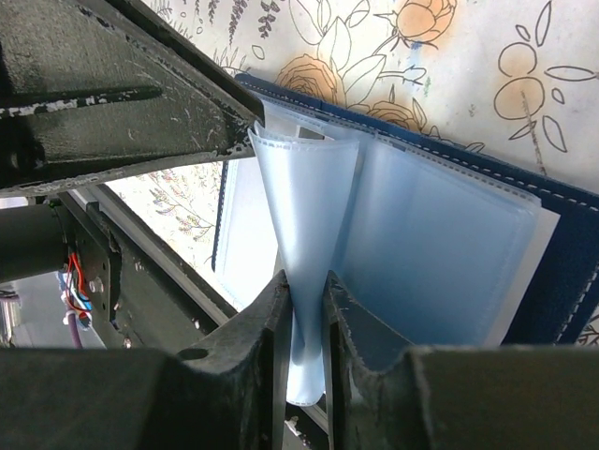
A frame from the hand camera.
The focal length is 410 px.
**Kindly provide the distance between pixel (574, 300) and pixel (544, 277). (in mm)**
Around 8 millimeters

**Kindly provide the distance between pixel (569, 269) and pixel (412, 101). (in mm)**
Around 67 millimeters

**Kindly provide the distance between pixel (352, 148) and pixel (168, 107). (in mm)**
Around 57 millimeters

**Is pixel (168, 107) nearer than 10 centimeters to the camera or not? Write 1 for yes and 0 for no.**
0

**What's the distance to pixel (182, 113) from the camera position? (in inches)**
Around 4.9 inches

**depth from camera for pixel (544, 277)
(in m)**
Around 0.102 meters

